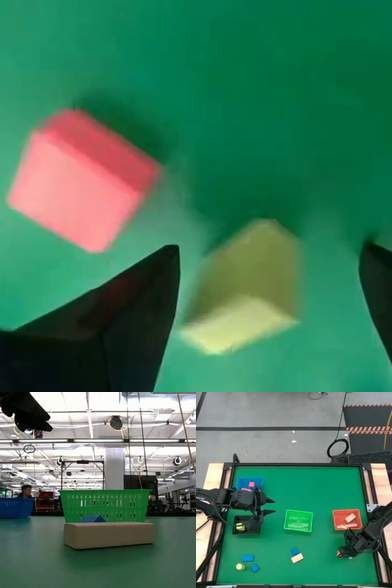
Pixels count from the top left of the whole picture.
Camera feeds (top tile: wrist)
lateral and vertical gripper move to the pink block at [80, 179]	Left: 5 centimeters, up: 3 centimeters
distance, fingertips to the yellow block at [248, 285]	2 centimeters
